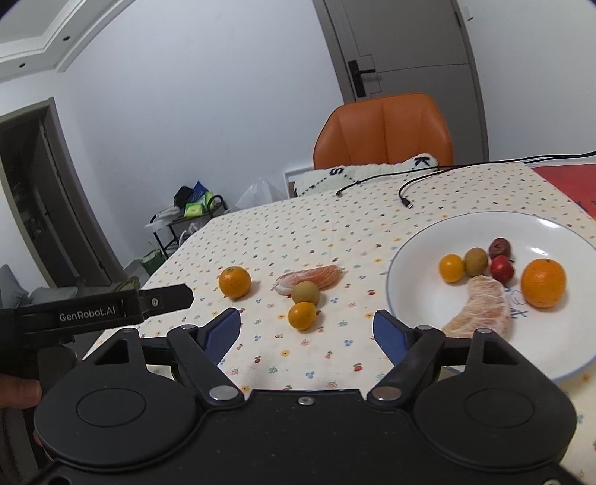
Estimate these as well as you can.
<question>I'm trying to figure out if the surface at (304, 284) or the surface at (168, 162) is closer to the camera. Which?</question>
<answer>surface at (304, 284)</answer>
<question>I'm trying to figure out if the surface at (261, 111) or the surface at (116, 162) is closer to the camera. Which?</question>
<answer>surface at (261, 111)</answer>
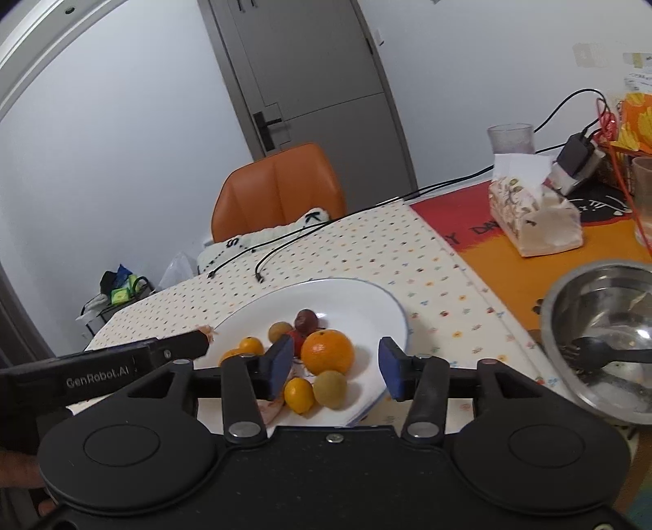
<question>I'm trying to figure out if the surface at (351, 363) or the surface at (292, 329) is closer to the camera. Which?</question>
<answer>surface at (351, 363)</answer>
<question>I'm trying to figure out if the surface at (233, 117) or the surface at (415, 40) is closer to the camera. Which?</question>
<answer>surface at (415, 40)</answer>
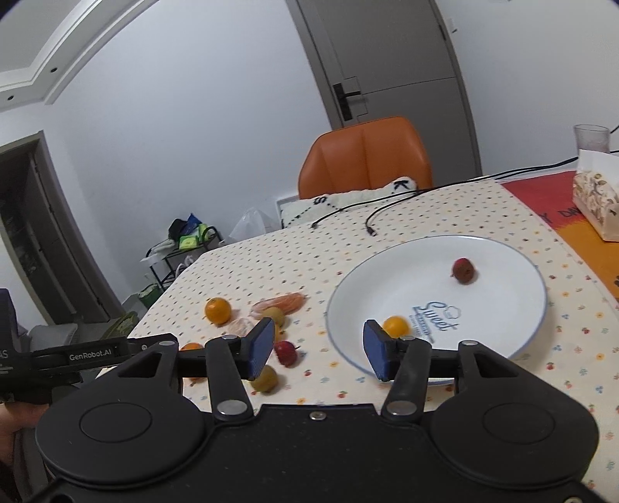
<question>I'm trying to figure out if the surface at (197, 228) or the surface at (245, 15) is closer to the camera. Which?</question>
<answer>surface at (245, 15)</answer>
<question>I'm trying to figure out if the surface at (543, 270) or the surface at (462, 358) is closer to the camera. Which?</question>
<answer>surface at (462, 358)</answer>
